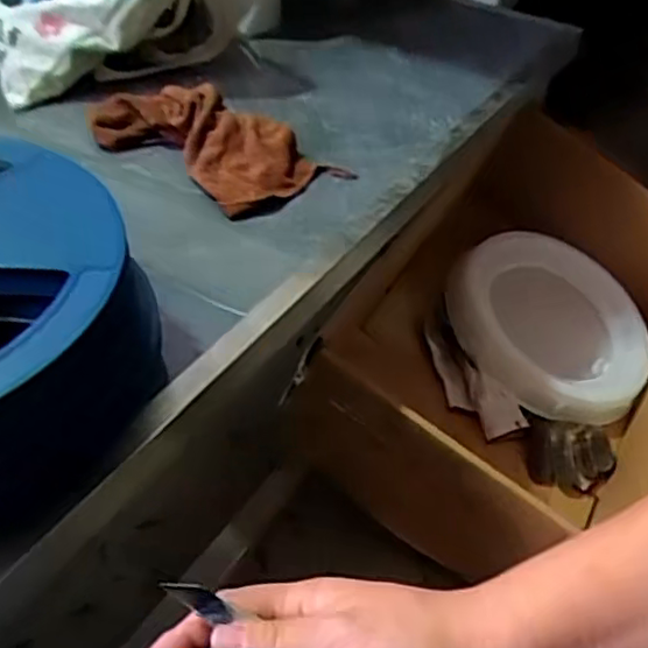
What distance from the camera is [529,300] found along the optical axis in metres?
1.15

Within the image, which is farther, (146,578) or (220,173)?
(146,578)

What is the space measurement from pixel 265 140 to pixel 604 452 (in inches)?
24.34

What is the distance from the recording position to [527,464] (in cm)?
99.2

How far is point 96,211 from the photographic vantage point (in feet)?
1.72

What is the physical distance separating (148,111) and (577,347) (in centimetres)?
69.2

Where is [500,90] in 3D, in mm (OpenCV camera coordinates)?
(225, -295, 967)

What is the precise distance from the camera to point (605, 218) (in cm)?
116.1

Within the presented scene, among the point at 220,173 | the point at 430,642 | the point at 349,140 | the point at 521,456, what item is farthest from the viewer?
the point at 521,456

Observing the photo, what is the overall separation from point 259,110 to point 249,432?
0.39m

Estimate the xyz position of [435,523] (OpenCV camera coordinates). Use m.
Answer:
(0.130, 0.232, 0.851)

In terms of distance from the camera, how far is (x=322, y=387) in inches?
31.74

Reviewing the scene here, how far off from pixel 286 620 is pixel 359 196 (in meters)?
0.53

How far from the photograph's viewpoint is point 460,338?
1.07 metres

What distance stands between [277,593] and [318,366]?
0.47 metres

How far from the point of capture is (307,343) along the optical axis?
82.3cm

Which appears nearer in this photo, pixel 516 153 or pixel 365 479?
pixel 365 479

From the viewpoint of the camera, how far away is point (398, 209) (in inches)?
29.83

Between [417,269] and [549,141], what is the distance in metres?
0.27

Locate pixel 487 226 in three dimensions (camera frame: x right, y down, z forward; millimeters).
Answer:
(253, -149, 1160)

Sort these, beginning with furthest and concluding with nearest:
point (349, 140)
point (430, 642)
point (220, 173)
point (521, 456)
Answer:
point (521, 456)
point (349, 140)
point (220, 173)
point (430, 642)

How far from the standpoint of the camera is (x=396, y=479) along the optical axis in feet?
2.75

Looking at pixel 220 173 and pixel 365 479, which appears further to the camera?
pixel 365 479
